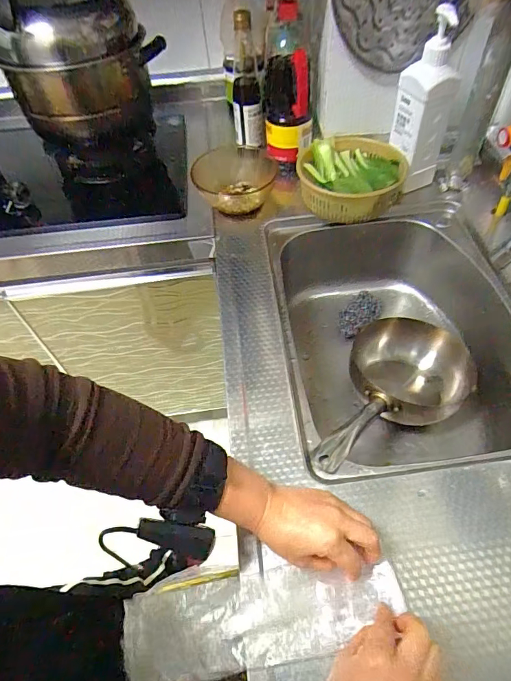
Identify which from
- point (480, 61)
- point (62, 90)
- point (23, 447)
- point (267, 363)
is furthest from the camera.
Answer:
point (62, 90)

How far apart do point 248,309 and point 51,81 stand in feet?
1.766

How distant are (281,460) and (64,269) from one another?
57.9cm

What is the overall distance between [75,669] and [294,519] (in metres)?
0.225

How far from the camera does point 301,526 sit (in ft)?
1.250

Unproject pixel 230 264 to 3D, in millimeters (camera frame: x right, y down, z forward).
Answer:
(-50, -154, 855)

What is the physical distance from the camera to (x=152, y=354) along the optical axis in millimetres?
1076

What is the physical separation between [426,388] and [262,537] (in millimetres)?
502

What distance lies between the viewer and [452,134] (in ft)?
2.622

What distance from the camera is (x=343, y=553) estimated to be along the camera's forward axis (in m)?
0.369

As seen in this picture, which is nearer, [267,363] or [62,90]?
[267,363]

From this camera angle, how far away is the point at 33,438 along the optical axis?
302 mm

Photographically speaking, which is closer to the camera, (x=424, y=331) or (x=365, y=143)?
(x=424, y=331)

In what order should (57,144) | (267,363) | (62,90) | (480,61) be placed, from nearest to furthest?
(267,363), (480,61), (62,90), (57,144)

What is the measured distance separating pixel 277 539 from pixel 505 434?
1.580 feet

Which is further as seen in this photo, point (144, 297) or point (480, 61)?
point (144, 297)

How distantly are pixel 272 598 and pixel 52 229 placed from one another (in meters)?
0.769

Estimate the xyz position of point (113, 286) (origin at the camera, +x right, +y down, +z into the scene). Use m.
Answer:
(-0.295, -0.110, 0.885)

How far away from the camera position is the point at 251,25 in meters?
0.841

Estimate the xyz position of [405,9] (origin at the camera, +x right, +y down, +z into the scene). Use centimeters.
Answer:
(24.9, -54.2, 70.1)

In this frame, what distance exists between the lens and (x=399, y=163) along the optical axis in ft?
2.554

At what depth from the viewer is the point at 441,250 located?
84.0cm

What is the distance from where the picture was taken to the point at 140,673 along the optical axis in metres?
0.372
